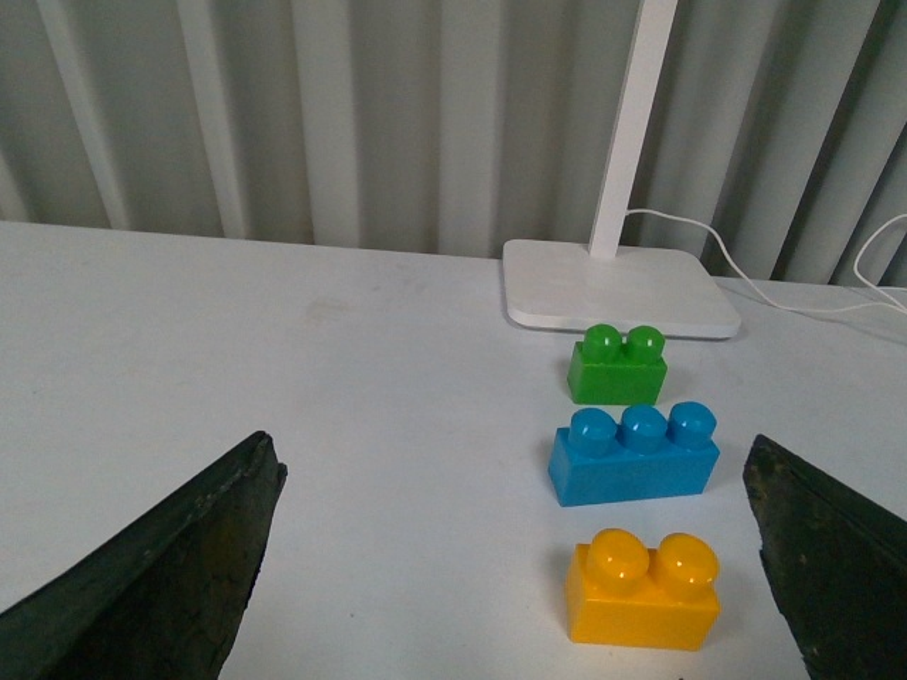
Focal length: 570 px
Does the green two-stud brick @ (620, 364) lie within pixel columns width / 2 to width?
yes
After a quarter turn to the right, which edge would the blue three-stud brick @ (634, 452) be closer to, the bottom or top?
bottom
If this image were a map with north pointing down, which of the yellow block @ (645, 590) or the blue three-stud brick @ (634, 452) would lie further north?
the yellow block
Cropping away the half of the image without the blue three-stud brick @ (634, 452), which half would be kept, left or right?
right
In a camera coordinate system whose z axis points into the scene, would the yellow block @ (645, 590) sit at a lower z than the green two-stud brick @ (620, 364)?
yes
